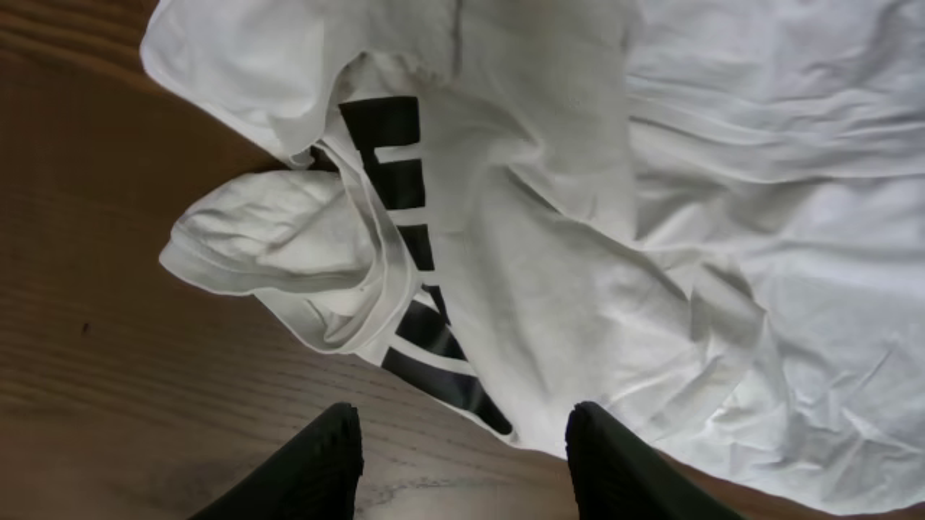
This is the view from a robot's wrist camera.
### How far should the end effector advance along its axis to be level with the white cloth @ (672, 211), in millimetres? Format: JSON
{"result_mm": 192}

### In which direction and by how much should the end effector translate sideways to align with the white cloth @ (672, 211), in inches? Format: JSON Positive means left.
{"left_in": -4.8}

